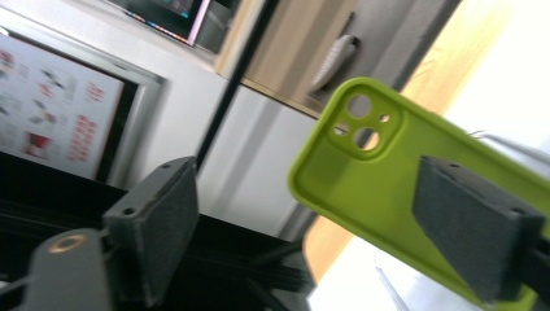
[request] Does the camera see the surface at (147, 35) from a shorter distance than the surface at (422, 115)?
Options: Yes | No
[reply] No
[request] Tell me the distance from the viewpoint to the case at pixel (375, 175).
Options: 4 centimetres | 33 centimetres | 16 centimetres | 7 centimetres
[reply] 16 centimetres
[request] What distance is the surface at (334, 106) from the camera at?
Options: 15 centimetres | 23 centimetres
[reply] 15 centimetres
[request] Estimate how far from the lens the surface at (379, 109) is.
Options: 1 centimetre | 7 centimetres | 3 centimetres | 15 centimetres
[reply] 15 centimetres
[request] If I'm looking through this camera, how far away is the surface at (201, 239)?
Options: 124 centimetres | 77 centimetres
[reply] 124 centimetres
[request] camera to the surface at (139, 56) distance pls
Options: 109 centimetres | 24 centimetres | 12 centimetres | 52 centimetres
[reply] 109 centimetres
[request] What's the straight distance from the case at pixel (375, 175) over to the surface at (334, 106)?
Options: 1 centimetre | 5 centimetres | 10 centimetres | 2 centimetres
[reply] 5 centimetres
